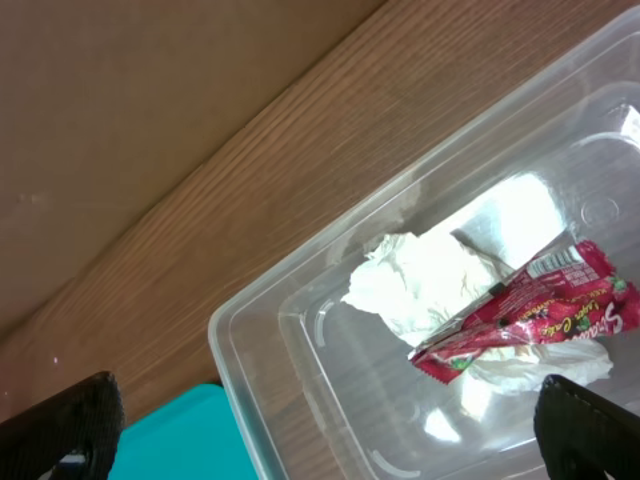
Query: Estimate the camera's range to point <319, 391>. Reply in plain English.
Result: It's roughly 14.5 inches from the lens.
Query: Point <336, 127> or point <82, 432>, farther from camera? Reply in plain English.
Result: It would be point <336, 127>.
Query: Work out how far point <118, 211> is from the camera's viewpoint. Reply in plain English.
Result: Point <118, 211> sits about 18.7 inches away.
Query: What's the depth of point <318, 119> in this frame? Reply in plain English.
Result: Approximately 15.5 inches.
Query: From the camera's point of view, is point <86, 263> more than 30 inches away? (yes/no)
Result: no
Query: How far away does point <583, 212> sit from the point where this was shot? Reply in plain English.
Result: Looks like 11.1 inches.
